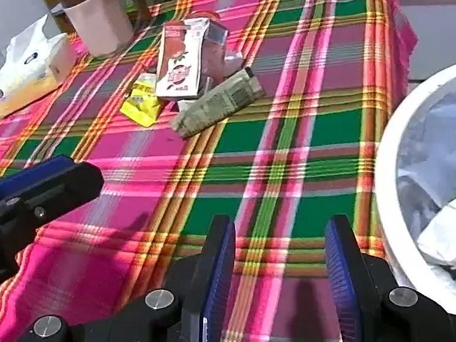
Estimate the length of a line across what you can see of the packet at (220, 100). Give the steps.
Actual size ≈ 8.2 cm
Edge pixels: (172, 128), (258, 80)
Size in the image = sqrt((258 - 172)^2 + (128 - 80)^2) = 98 px
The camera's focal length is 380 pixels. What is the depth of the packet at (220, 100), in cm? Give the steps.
Depth = focal length * actual size / size in the image = 380 * 8.2 / 98 = 31.8 cm
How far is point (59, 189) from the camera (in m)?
0.147
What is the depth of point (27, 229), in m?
0.126
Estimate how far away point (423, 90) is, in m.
0.259
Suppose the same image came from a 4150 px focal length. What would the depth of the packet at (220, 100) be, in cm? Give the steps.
Depth = focal length * actual size / size in the image = 4150 * 8.2 / 98 = 347.2 cm
